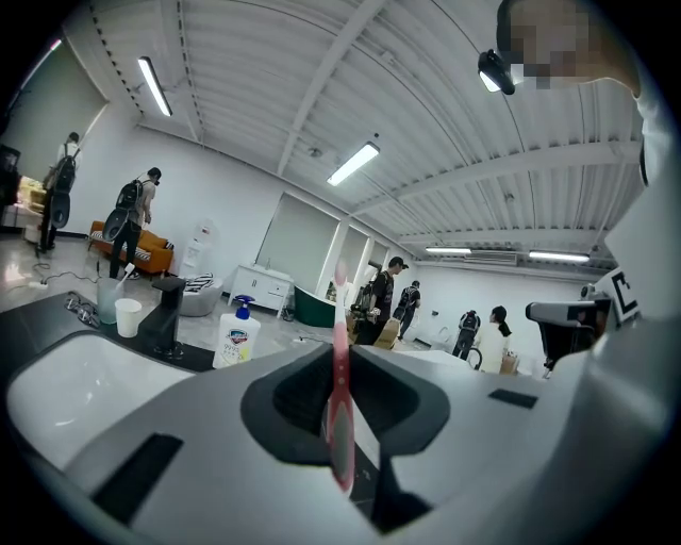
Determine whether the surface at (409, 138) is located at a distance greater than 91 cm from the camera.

yes

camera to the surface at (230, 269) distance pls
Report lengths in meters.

About 2.729 m from the camera.

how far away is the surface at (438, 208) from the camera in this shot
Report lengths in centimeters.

Around 254.6 cm.

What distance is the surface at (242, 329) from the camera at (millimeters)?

Roughly 306 mm from the viewpoint.

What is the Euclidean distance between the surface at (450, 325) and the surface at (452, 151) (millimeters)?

Roughly 4183 mm in a straight line.

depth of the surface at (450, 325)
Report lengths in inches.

The surface at (450, 325) sits about 148.9 in away.

